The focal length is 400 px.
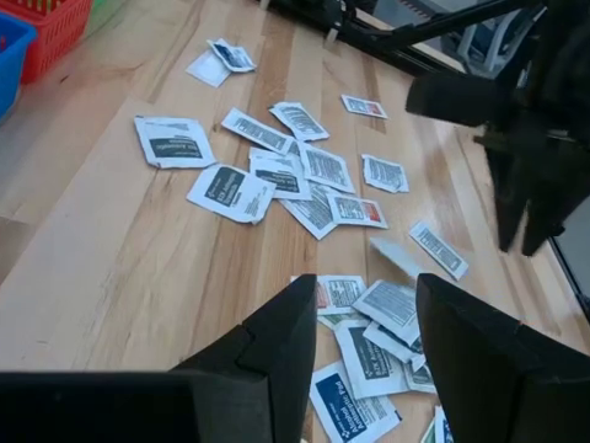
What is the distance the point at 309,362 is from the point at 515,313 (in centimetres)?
34.2

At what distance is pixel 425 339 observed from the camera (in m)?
0.10

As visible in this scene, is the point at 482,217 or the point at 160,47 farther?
the point at 482,217

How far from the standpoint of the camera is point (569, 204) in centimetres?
22.8

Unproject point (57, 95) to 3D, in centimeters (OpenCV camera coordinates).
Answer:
(-17.6, -9.4, 31.3)

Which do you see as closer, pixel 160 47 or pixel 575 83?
pixel 575 83

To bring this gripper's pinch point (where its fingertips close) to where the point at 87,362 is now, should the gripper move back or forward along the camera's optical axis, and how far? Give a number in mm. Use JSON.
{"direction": "forward", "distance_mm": 99}

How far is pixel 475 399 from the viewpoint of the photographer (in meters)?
0.07

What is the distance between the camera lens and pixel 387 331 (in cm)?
27.2

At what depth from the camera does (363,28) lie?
60.9 cm

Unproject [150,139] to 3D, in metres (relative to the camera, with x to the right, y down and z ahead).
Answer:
(-0.110, -0.063, 0.319)

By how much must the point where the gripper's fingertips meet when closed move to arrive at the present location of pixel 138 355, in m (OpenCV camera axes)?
(-0.103, 0.050, 0.109)

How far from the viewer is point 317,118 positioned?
0.44 m

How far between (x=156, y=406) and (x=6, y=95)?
0.993 ft

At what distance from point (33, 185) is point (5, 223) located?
0.105ft

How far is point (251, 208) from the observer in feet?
1.02

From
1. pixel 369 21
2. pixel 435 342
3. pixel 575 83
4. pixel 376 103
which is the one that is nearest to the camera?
pixel 435 342

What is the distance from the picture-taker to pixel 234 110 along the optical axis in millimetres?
384

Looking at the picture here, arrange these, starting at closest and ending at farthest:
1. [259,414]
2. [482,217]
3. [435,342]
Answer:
[259,414] < [435,342] < [482,217]

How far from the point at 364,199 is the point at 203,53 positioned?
23.1 centimetres

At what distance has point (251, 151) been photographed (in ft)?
1.16

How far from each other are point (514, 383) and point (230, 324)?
207mm

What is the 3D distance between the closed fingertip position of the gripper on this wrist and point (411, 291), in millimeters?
211

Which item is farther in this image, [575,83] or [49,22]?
[49,22]

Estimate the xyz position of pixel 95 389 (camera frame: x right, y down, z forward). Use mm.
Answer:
(-17, 15, 36)

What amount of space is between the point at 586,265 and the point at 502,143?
95.73 inches

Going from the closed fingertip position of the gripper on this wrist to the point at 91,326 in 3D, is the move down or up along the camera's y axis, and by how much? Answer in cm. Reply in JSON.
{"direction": "down", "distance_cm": 3.5}
